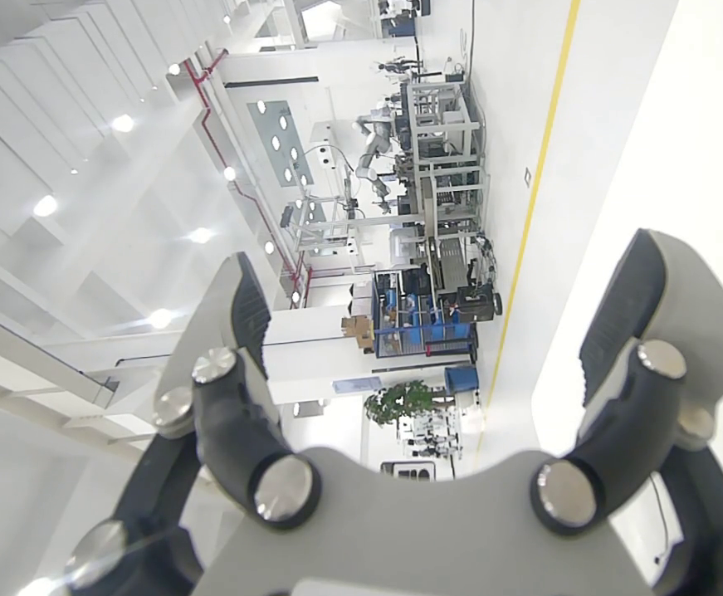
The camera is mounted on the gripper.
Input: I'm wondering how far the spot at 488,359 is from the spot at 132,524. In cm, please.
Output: 509.7cm
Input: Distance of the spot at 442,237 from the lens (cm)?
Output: 444.3cm
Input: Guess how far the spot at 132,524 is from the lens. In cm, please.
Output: 8.0cm
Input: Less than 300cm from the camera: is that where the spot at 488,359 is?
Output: nope
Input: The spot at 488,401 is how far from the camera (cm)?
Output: 534.4cm
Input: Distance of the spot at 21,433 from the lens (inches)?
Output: 188.8in
